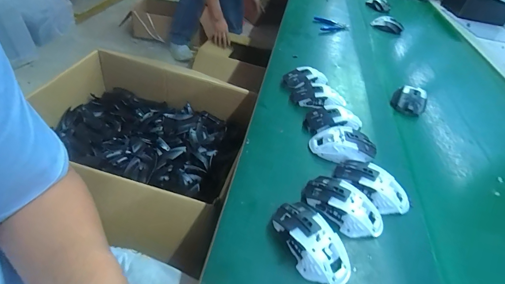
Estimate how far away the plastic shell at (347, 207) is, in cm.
42.1
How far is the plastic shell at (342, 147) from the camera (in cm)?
51.8
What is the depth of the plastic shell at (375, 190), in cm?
45.3
